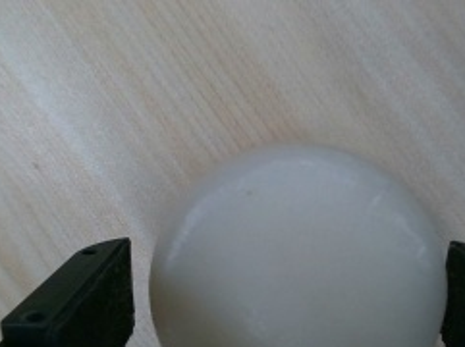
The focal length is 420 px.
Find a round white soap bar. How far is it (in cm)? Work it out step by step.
Pixel: (298, 290)
Edges: (151, 289), (444, 289)
Size in the image = 444 − 151 = 293 px
True size ≈ 5.5 cm
Depth = focal length × true size ÷ size in the image = 420 × 5.5 ÷ 293 = 7.9 cm
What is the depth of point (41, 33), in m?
0.115
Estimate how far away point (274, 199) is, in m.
0.073
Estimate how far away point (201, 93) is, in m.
0.115
